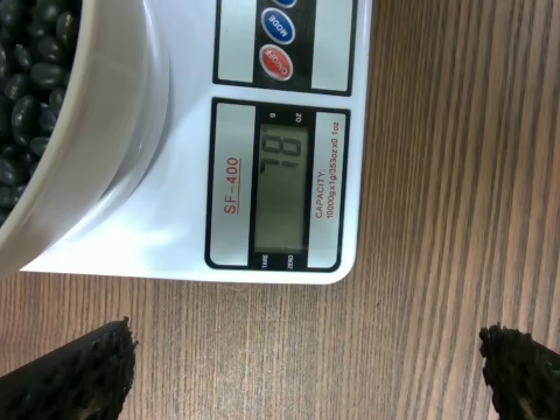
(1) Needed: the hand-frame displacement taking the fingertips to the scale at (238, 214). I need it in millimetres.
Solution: Left 32 millimetres, up 4 millimetres, forward 66 millimetres.
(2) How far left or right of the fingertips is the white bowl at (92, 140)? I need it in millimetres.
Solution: Left 48 millimetres.
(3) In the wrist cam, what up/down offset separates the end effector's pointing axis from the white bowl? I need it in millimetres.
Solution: Up 50 millimetres.
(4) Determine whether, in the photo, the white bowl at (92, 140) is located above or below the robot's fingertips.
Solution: Above.
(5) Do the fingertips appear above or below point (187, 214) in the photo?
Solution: Below.
